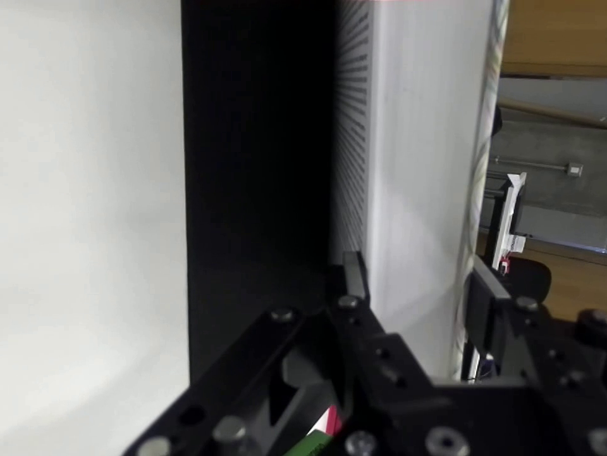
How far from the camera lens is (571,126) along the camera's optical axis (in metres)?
3.03

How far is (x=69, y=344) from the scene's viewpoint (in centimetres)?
17.1

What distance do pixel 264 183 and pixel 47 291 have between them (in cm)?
12.8

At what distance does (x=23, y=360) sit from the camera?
0.516 ft

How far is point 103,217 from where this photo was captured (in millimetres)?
172

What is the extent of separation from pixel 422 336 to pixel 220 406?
0.10 meters

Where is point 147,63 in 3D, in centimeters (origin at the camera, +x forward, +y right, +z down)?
(17.4, -6.1, -6.5)

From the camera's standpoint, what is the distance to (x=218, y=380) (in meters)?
0.10

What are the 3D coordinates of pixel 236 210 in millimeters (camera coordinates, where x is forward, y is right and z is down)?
(239, -36, -10)

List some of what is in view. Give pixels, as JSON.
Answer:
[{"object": "white book", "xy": [423, 159]}]

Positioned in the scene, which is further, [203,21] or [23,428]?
[203,21]

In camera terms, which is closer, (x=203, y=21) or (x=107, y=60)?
(x=107, y=60)

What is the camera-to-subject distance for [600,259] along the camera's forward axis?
334.1 centimetres

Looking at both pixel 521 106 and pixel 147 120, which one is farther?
pixel 521 106

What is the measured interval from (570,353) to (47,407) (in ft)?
0.58

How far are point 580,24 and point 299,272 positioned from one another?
370.3 cm

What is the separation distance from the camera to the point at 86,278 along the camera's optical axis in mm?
172

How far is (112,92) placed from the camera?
0.541ft
